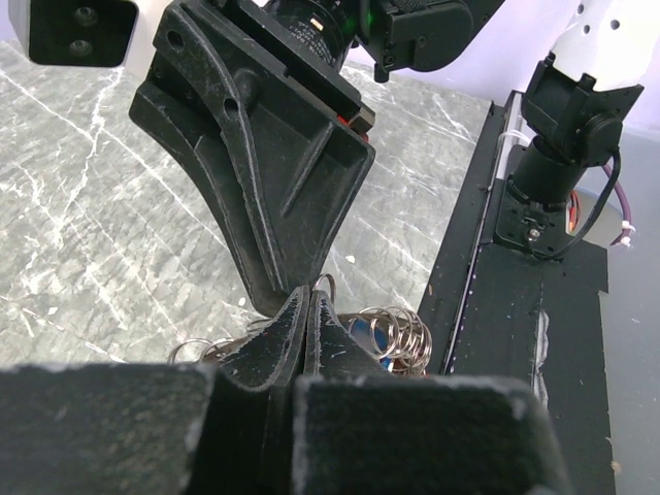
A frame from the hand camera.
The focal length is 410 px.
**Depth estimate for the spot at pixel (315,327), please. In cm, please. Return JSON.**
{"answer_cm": 10.4}

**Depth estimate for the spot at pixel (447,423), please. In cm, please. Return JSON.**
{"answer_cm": 3.1}

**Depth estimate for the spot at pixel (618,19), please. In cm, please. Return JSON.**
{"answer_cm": 30.2}

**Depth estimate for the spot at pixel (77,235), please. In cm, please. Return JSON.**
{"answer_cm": 35.9}

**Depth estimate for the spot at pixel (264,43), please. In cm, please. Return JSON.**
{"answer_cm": 16.5}

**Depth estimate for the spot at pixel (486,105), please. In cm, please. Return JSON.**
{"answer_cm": 62.6}

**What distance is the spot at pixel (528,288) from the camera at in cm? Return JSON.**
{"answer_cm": 36.8}

